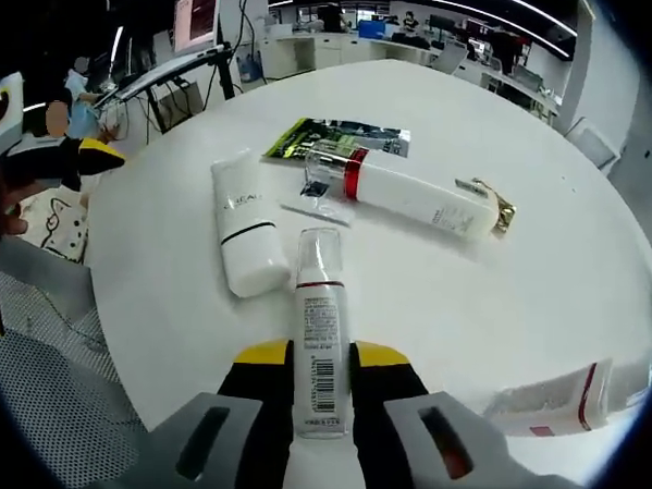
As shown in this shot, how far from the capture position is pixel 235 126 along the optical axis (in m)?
0.315

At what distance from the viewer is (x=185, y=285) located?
15.6 centimetres

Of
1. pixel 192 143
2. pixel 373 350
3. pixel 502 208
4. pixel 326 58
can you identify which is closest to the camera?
pixel 373 350

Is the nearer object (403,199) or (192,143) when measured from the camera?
(403,199)

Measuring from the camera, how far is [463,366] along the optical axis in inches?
4.55

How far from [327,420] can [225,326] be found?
0.300 ft

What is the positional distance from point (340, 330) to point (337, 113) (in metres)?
0.327

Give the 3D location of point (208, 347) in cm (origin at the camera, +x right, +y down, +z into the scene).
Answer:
(-7.8, 7.0, 12.9)

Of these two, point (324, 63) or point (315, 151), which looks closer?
point (315, 151)

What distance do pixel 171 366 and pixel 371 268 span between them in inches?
6.41

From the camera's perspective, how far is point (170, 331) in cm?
13.3

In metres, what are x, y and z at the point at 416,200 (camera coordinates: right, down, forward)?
(0.071, -0.034, 0.169)

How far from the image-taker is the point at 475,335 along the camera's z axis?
0.127 meters

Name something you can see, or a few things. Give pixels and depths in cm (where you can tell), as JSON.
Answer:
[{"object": "white tube", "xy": [244, 225], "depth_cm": 14.8}, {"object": "bench", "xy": [546, 295]}, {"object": "small tube", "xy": [321, 329], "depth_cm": 10.9}]

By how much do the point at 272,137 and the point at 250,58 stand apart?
381.2 centimetres

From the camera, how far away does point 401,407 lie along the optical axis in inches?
2.15

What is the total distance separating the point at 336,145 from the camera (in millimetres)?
197

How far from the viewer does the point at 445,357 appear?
12.1cm
